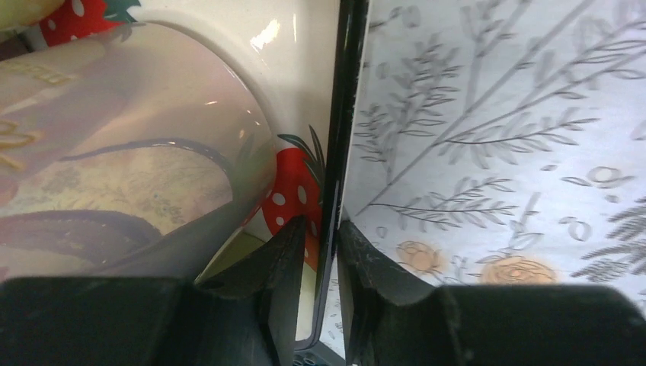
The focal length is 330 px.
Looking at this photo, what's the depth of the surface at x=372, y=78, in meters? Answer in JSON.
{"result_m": 0.10}
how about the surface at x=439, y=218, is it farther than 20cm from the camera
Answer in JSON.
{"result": false}
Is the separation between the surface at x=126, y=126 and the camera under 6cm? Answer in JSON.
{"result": false}
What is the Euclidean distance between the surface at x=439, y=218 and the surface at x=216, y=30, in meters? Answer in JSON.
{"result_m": 0.11}
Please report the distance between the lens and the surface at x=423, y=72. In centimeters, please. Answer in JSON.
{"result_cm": 10}
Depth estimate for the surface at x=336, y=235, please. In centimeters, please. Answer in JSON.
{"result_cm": 15}
